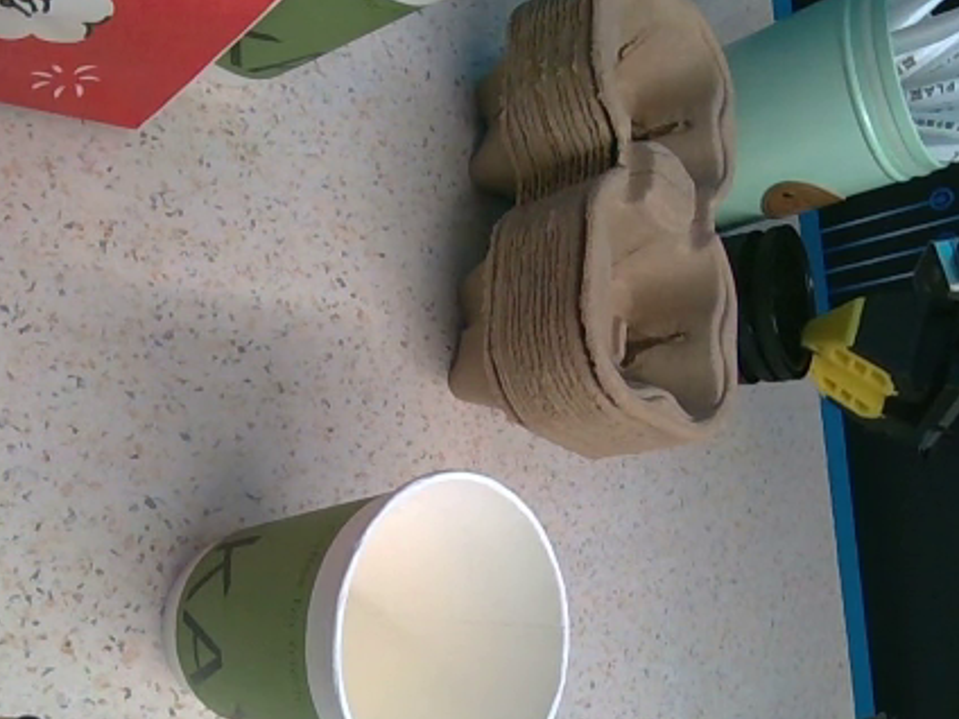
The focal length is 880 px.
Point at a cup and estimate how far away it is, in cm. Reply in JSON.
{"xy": [410, 681], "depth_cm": 28.1}
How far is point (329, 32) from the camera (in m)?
0.29
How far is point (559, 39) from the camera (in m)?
0.37
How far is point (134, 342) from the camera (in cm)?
29.4
